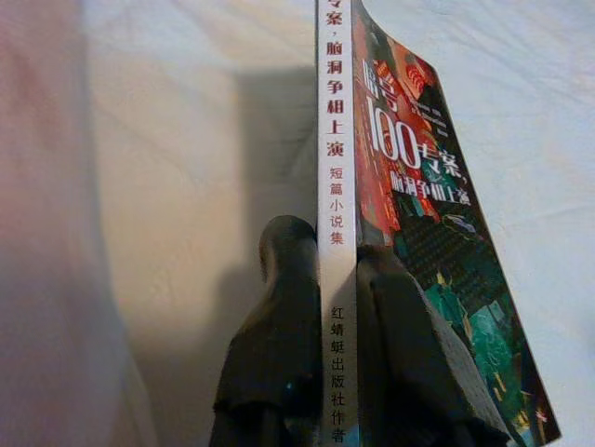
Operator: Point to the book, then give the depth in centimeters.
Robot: <409, 214>, 15.8 centimetres
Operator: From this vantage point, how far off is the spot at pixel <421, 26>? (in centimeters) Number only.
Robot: 26.0
